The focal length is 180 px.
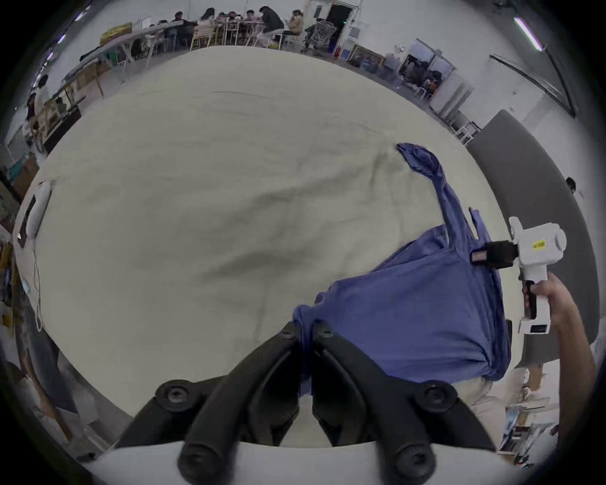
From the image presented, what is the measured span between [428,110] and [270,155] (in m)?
6.62

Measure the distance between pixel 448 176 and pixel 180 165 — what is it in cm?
65.9

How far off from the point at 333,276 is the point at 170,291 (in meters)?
0.17

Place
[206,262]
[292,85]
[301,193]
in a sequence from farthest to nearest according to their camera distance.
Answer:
[292,85]
[301,193]
[206,262]

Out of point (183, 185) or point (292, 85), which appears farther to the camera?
point (292, 85)

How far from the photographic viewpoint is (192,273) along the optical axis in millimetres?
153

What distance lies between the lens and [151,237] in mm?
151

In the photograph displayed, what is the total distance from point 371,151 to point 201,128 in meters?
0.32

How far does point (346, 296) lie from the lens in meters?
0.19

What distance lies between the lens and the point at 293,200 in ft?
0.70

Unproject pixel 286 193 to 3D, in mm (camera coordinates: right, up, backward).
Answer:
(-20, 61, -216)

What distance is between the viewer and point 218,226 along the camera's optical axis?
17.8cm

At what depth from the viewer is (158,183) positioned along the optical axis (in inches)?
6.90

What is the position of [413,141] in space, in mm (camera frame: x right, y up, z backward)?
(336, 310, -424)

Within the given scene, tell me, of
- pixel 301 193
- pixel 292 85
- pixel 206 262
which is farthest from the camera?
pixel 292 85

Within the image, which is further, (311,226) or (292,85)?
(292,85)

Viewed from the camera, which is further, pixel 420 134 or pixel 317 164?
pixel 420 134

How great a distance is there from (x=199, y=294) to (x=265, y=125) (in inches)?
11.02

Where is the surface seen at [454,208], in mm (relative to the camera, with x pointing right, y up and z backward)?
(367, 83, -330)

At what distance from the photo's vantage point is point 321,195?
0.23 metres

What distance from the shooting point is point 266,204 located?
0.667 feet

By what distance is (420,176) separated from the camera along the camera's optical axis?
339mm

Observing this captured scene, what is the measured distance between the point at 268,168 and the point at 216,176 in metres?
0.07
